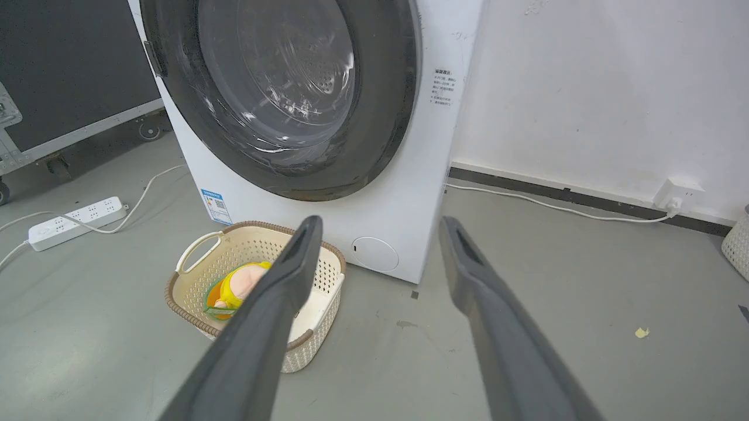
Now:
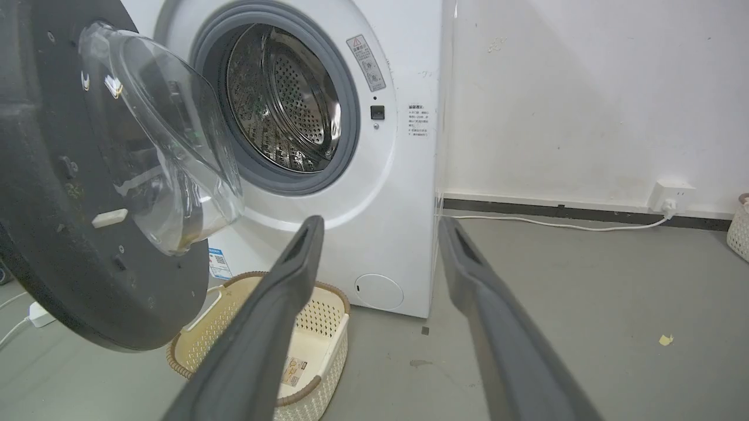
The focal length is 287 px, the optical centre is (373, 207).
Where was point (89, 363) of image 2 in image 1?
[88, 291]
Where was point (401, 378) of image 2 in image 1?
[387, 337]
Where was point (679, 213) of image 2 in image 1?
[682, 212]
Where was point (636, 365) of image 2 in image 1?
[609, 352]
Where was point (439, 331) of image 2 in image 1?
[428, 296]
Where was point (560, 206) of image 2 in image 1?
[566, 189]
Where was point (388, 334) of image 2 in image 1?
[379, 294]
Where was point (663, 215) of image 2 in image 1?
[666, 213]
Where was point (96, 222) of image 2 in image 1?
moved
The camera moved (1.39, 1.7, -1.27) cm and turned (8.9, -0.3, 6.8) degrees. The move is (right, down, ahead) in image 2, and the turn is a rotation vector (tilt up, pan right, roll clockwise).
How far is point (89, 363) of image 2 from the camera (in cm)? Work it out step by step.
Match in image 1: (88, 291)
Lens distortion: too large to triangulate
Depth by eye ~ 62.7 cm
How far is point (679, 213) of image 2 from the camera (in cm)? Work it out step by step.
Match in image 1: (682, 212)
Lens distortion: too large to triangulate
Depth by eye ~ 83.0 cm
